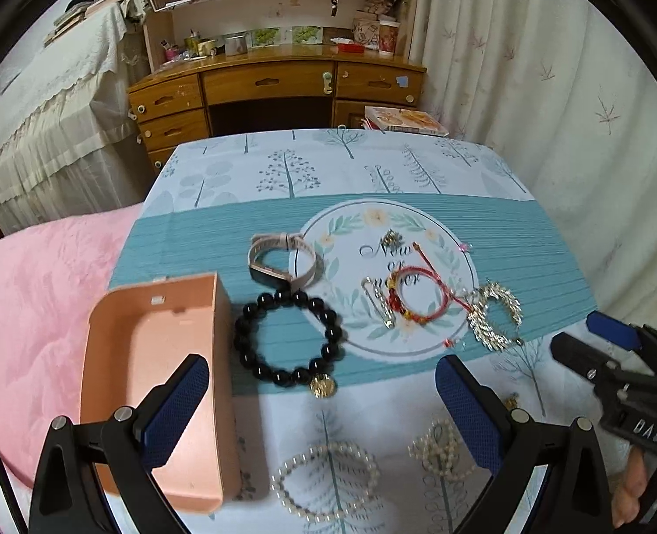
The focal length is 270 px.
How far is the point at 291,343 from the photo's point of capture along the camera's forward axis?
21.7cm

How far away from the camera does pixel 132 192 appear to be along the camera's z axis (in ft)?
3.20

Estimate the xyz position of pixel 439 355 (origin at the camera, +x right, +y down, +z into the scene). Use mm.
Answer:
(98, 77, 215)

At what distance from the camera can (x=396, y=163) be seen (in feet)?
1.29

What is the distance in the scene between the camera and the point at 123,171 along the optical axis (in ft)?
2.92

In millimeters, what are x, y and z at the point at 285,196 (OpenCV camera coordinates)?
(-53, -90, 330)

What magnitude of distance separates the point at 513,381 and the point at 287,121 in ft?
3.66

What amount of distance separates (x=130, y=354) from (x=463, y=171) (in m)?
0.53

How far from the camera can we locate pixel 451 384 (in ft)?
0.30

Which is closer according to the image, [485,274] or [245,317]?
[245,317]

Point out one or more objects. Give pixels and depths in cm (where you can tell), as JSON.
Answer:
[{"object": "black bead bracelet", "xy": [288, 339]}, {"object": "pink box", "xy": [154, 378], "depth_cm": 18.4}]

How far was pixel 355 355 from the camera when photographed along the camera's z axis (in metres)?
0.21

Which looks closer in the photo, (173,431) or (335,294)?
(173,431)

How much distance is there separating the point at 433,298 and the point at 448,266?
4.9 centimetres

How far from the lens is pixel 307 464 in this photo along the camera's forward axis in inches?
6.25

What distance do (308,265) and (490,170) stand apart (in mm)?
406

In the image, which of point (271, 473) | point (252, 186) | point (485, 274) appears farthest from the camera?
point (252, 186)

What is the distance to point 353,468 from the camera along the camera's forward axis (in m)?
0.16
